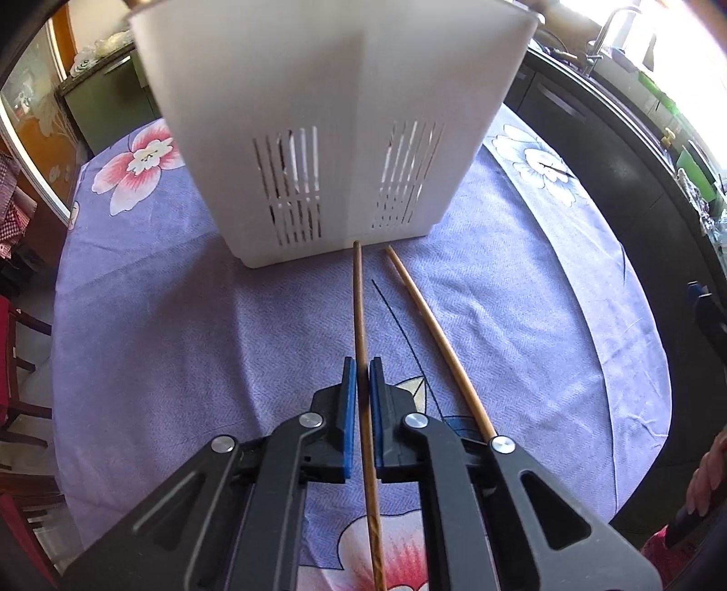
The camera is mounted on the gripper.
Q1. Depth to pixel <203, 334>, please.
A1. 14.8 centimetres from the camera.

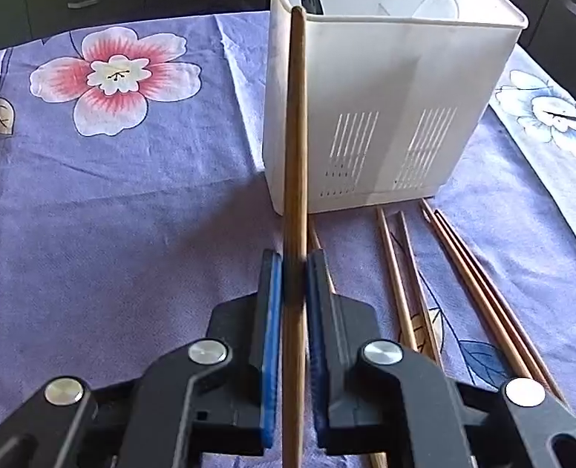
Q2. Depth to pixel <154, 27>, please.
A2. 44.1 centimetres from the camera.

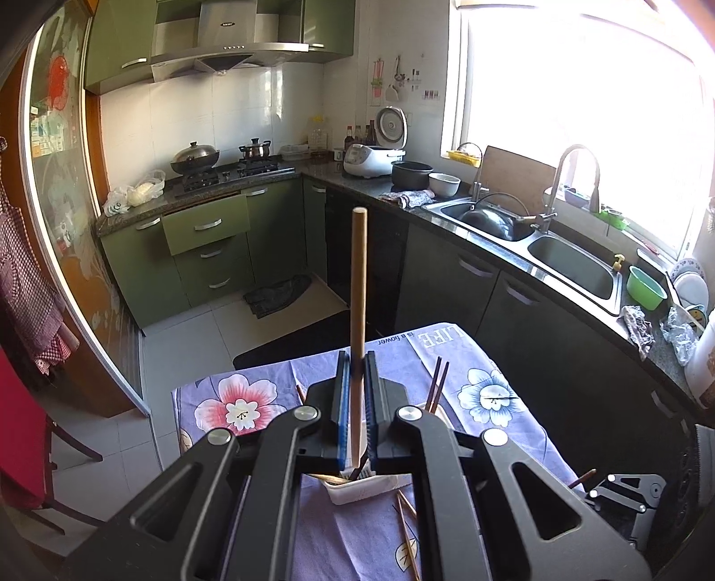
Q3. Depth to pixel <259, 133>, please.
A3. 171.9 centimetres from the camera.

